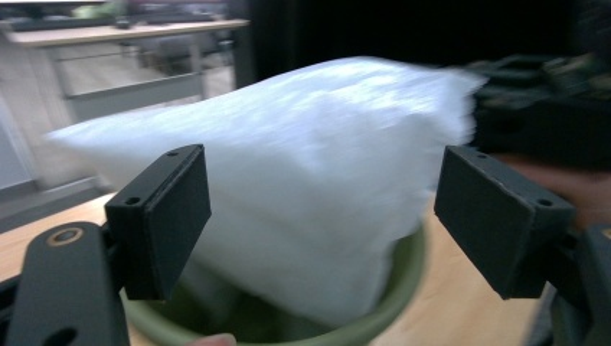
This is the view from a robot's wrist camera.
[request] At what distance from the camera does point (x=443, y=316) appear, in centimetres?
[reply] 36.7 cm, roughly.
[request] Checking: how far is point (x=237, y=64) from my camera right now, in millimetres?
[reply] Point (x=237, y=64) sits about 2130 mm away.
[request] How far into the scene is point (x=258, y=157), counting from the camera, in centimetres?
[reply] The camera is 16.6 cm from point (x=258, y=157).
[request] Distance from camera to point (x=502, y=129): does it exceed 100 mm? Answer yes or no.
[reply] yes
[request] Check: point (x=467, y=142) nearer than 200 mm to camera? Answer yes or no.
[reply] yes
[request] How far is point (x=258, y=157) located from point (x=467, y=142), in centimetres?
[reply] Around 10.7 cm.
